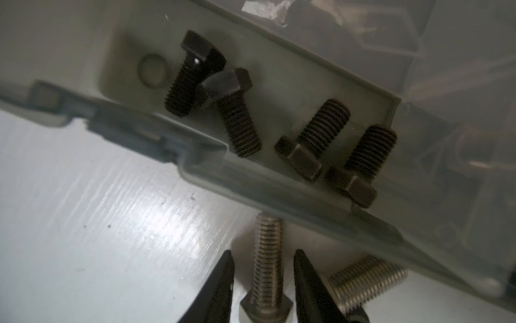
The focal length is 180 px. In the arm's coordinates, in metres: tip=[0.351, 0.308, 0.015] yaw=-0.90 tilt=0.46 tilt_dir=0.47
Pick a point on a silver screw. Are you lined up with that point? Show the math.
Silver screw: pixel (269, 266)
Going straight down, the gripper lands at: (262, 263)
Error right in the image ≈ 0.003 m
Error up in the image ≈ 0.003 m
Image right, in the arm's axes = (cos(yaw), sin(yaw)) = (cos(-0.90), sin(-0.90)) = (0.622, -0.783)
Image up, in the arm's axes = (-sin(yaw), cos(yaw)) = (0.783, 0.622)
Move = error right · image right + error up · image up = 0.003 · (0.622, -0.783) + 0.003 · (0.783, 0.622) = (0.004, 0.000) m
New position = tip + move = (0.351, 0.308) + (0.004, 0.000) = (0.355, 0.308) m
Length of the move = √(0.004² + 0.000²) = 0.004 m
Lined up (within 0.02 m)? 0.004 < 0.02, so yes
